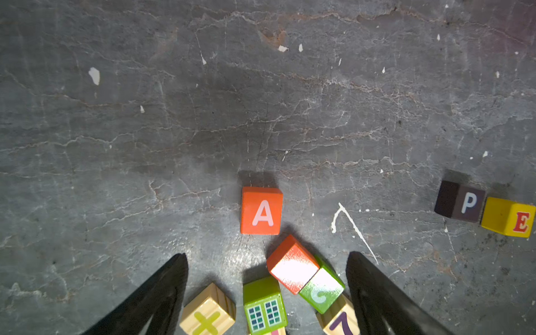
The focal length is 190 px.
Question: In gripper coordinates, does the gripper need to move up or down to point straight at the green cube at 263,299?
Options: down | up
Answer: down

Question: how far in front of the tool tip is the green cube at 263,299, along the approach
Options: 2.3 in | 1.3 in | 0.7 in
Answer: 0.7 in

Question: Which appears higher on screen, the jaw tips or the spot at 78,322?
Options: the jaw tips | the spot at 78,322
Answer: the jaw tips

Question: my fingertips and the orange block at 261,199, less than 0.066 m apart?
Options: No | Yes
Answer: Yes

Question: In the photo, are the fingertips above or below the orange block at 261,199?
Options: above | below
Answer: below

